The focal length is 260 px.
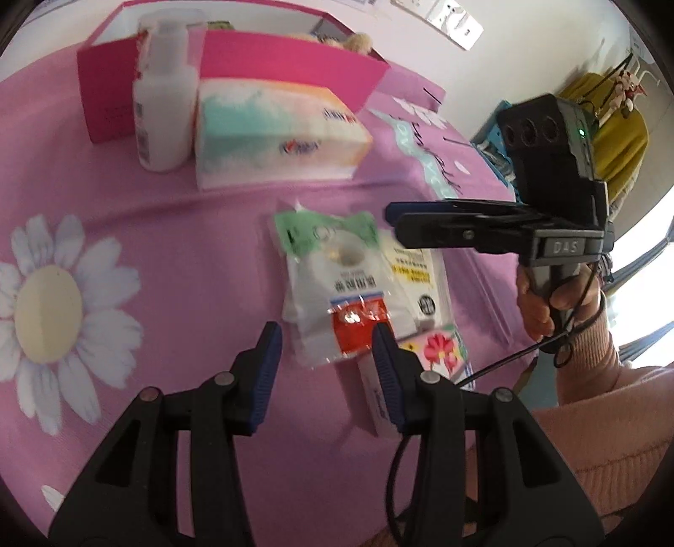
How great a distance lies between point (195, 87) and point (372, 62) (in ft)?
0.550

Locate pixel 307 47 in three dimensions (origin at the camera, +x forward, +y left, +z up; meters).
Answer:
(0.156, 0.016, 0.177)

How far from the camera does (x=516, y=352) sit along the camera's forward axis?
0.209 metres

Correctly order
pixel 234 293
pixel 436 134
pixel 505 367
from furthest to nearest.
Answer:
pixel 436 134 → pixel 505 367 → pixel 234 293

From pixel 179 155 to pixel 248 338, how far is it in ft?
0.442

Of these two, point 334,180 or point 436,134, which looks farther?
point 436,134

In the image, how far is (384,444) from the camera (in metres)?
0.125

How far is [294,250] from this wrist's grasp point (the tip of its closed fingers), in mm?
48

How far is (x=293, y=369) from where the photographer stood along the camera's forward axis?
0.427ft

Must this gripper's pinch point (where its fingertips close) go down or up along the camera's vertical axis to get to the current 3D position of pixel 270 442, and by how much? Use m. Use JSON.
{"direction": "down", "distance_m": 0.055}

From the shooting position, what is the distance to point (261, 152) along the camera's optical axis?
5.76 inches

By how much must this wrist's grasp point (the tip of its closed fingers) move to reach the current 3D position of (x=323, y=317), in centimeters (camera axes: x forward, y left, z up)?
(0.0, 0.1, 0.8)

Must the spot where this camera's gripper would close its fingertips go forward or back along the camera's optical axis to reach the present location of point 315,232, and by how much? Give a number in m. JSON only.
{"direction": "forward", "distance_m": 0.021}

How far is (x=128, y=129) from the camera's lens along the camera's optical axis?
0.485ft

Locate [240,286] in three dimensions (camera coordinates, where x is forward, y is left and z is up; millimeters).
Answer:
(141, 49, -13)

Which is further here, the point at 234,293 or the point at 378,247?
the point at 378,247

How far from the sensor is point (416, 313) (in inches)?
6.60

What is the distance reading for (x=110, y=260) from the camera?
112mm

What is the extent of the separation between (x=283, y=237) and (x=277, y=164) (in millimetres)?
53

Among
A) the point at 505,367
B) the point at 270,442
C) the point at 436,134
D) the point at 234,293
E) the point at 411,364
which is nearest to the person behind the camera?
the point at 411,364

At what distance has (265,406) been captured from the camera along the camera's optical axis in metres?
0.077

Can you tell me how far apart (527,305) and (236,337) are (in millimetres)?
227

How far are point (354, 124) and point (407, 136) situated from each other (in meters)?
0.185

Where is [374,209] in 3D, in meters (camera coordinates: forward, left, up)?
(0.216, -0.041, 0.047)

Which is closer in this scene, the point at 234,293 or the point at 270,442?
the point at 270,442

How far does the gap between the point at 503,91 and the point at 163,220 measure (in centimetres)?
93.1

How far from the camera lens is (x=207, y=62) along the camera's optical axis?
0.431ft
